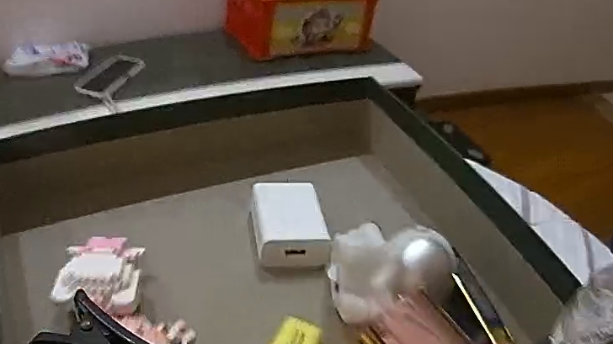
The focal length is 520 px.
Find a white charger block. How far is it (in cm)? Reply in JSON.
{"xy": [290, 224], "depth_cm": 29.7}
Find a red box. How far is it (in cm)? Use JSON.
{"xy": [300, 17], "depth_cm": 111.0}
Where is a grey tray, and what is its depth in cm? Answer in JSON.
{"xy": [169, 138], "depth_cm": 32.9}
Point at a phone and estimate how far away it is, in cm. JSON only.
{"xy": [109, 76], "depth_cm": 105.6}
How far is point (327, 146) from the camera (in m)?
0.382
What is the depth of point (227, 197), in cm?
34.5
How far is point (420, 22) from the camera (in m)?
1.538
